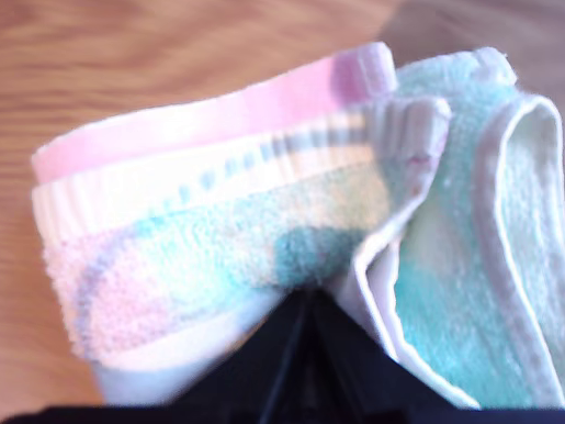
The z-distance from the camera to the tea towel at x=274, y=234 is 11 cm.
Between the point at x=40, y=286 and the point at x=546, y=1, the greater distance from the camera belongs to the point at x=40, y=286.
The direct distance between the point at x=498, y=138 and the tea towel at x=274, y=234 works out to 5 cm.
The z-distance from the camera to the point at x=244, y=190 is 11 cm.
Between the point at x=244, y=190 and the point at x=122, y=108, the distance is 4 cm.
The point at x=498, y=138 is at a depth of 11 cm.
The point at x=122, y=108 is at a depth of 12 cm.
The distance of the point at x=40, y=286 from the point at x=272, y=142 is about 7 cm.
